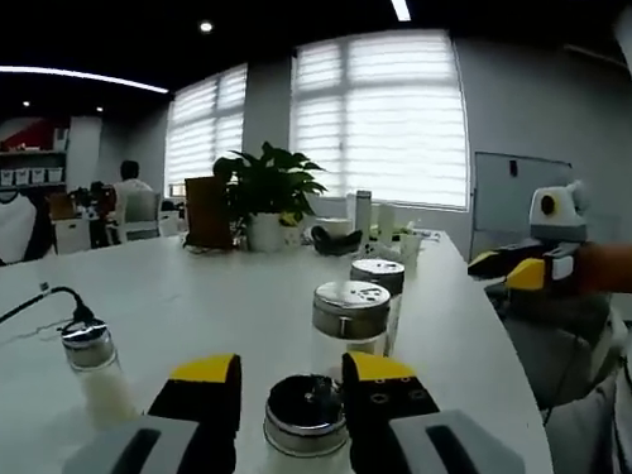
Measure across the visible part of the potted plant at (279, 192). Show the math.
Physical size ≈ 29.6 cm
Edge pixels: (229, 210), (314, 180)
Size in the image = √((314 - 229)² + (210 - 180)²) = 90 px
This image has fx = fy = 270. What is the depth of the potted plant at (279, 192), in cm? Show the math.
Distance = focal length · physical size / size in the image = 270 · 29.6 / 90 = 88.8 cm
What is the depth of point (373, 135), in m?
2.215
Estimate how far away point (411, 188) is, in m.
2.110
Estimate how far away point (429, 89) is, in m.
1.877
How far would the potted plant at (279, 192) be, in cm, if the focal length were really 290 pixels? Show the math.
Distance = focal length · physical size / size in the image = 290 · 29.6 / 90 = 95.4 cm
